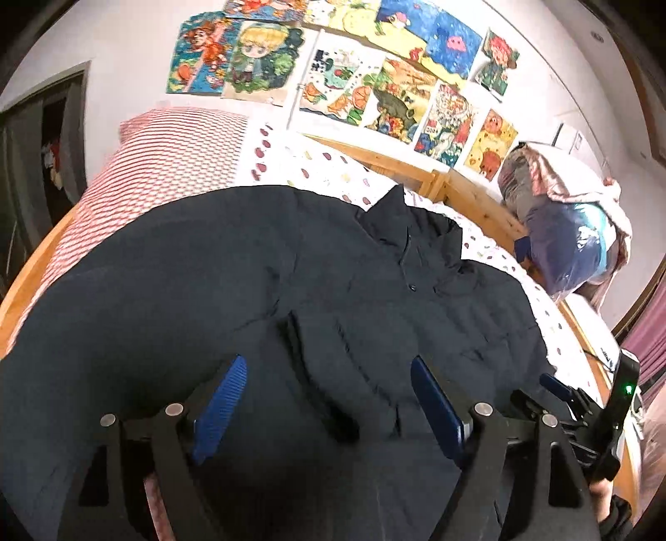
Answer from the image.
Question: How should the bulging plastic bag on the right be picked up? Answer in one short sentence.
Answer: Support it from underneath so the thin plastic doesn't tear.

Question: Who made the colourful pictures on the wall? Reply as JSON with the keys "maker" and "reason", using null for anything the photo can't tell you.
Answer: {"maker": null, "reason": "The photo doesn't show who made the pictures."}

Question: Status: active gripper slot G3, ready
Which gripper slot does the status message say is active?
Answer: Slot G3

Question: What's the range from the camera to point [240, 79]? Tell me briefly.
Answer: In this image, the depth of point [240, 79] is roughly 0.674 m.

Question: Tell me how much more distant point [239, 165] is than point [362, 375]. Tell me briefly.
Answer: Along the optical axis, point [239, 165] is offset behind point [362, 375] by 0.124 m.

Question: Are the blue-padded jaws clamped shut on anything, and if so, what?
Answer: No, they look open over dark fabric.

